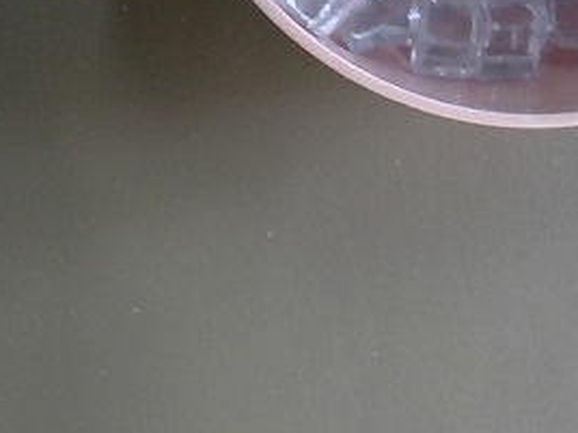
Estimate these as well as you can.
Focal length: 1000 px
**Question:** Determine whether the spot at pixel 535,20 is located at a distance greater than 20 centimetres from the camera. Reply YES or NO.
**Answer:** YES

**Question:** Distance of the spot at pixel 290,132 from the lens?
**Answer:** around 36.6 centimetres

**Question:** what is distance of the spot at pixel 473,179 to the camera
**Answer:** around 37.7 centimetres

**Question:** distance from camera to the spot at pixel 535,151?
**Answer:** around 37.9 centimetres

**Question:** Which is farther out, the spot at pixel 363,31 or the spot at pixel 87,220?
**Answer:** the spot at pixel 87,220

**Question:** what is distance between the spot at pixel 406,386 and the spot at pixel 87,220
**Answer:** around 13.5 centimetres

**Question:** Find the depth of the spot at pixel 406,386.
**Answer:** around 37.9 centimetres

